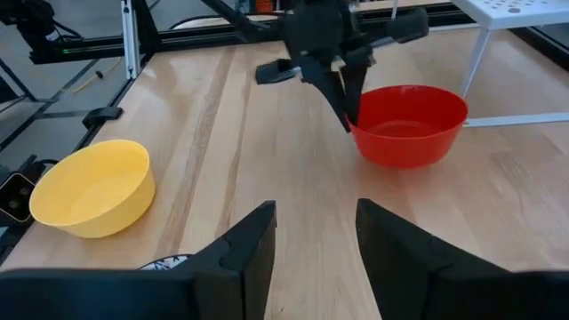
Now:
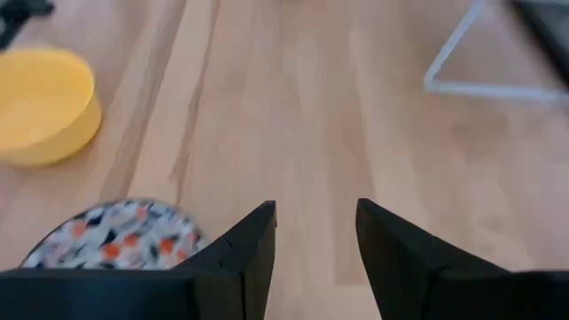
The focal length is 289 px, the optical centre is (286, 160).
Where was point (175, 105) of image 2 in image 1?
[217, 173]
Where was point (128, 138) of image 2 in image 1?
[177, 206]
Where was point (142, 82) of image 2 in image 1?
[188, 158]
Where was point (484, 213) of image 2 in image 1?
[551, 242]
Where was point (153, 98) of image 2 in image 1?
[197, 169]
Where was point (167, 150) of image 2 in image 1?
[211, 213]
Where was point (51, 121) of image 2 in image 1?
[114, 199]
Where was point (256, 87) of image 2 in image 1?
[287, 148]
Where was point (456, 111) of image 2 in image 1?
[490, 142]
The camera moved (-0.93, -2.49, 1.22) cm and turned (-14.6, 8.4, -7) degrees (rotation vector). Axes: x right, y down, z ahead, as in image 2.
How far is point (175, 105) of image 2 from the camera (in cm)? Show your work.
In image 1: (217, 173)
Lens distortion: small
Without the rotation = (217, 173) rotated by (14.6, -8.4, 7) degrees = (171, 85)
Shift in y = 85 - 105 = -20 px
Pixels from centre = 85 - 160 = -75 px
Depth = (focal length * move down - pixels from centre * move ahead) / shift = (289 * (-2.49) - (-75) * 1.22) / (-20) = (-719.61 - (-91.5)) / (-20) = -628.11 / (-20) = 31.4 cm
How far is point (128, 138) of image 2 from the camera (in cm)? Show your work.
In image 1: (177, 206)
Lens distortion: small
Without the rotation = (177, 206) rotated by (14.6, -8.4, 7) degrees = (125, 115)
Shift in y = 115 - 138 = -23 px
Pixels from centre = 115 - 160 = -45 px
Depth = (focal length * move down - pixels from centre * move ahead) / shift = (289 * (-2.49) - (-45) * 1.22) / (-23) = (-719.61 - (-54.9)) / (-23) = -664.71 / (-23) = 28.9 cm
